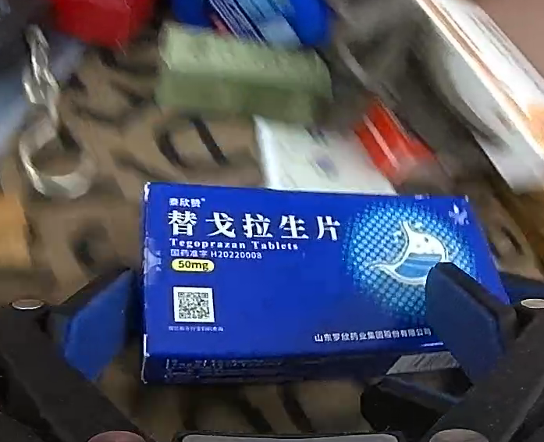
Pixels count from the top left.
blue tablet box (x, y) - (288, 262)
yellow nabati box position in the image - can't see any yellow nabati box
